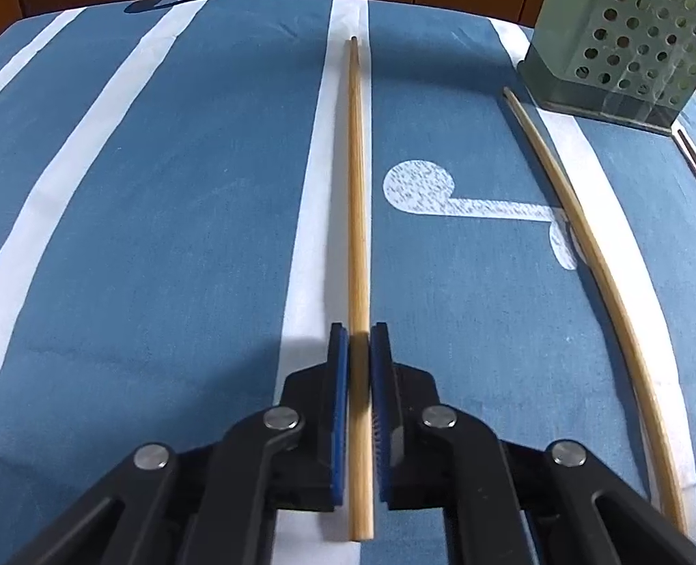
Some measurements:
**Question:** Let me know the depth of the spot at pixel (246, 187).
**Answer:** ~169mm

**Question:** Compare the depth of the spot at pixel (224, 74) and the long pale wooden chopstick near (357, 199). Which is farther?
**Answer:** the spot at pixel (224, 74)

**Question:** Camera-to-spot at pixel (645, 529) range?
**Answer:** ~45mm

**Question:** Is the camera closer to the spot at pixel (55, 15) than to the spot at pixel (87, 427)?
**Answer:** no

